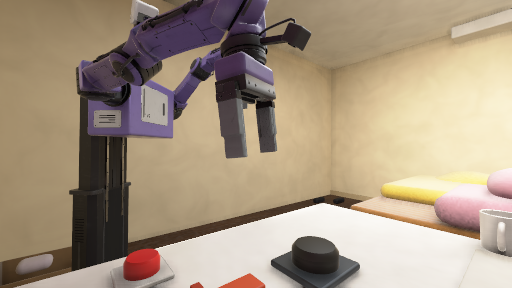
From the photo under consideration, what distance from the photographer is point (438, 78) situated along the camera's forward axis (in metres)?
3.275

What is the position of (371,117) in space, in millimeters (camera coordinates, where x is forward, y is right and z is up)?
(4025, 2163, 496)

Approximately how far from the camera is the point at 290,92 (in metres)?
3.856

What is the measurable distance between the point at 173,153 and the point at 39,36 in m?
1.531

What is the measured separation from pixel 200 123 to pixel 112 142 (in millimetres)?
1839

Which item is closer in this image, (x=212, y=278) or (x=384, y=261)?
(x=212, y=278)

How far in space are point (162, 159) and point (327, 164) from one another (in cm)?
335.6

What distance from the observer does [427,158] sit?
11.042 feet

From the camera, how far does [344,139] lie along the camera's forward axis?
4.432 meters

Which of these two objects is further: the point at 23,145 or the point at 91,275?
the point at 23,145

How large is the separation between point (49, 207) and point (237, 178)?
197.7 cm

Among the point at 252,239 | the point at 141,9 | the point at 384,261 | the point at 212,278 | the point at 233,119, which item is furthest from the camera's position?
the point at 141,9

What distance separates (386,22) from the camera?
9.496 ft

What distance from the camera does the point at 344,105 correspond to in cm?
444.3

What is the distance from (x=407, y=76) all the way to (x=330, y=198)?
2.537 meters

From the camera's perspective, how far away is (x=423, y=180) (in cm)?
220.1

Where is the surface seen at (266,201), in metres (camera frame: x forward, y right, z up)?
(3.475, 0.170, -0.930)

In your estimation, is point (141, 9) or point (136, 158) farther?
point (136, 158)

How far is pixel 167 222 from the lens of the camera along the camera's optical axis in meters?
2.501

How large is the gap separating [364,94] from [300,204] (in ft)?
7.957

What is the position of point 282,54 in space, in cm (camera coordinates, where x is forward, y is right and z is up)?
(373.2, 46.0, 155.5)

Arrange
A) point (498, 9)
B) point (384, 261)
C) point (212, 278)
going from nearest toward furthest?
point (212, 278) < point (384, 261) < point (498, 9)

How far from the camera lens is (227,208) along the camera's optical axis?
3013 mm
